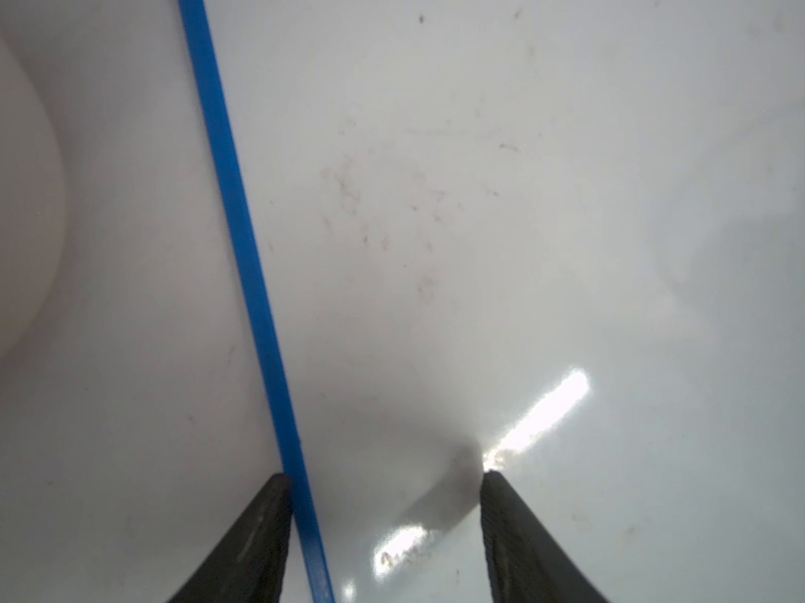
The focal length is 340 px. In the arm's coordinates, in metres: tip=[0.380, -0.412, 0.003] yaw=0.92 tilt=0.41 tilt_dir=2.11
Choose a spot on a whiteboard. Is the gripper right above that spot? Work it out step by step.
Whiteboard: at (540, 211)
Spot straight below the gripper: (391, 492)
Offset right in the picture: about 0.040 m
Offset up in the picture: about 0.072 m
Picture right, in the arm's axes = (cos(yaw), sin(yaw)) = (cos(0.92), sin(0.92)) = (0.606, 0.796)
Picture up, in the arm's axes = (-sin(yaw), cos(yaw)) = (-0.796, 0.606)
Move = offset right * picture right + offset up * picture up = 0.040 * (0.606, 0.796) + 0.072 * (-0.796, 0.606) = (-0.033, 0.075) m
New position = tip + move = (0.380, -0.412) + (-0.033, 0.075) = (0.347, -0.337) m
Length of the move = sqrt((-0.033)^2 + 0.075^2) = 0.082 m
Lined up (within 0.02 m)? 0.082 >= 0.02, so no
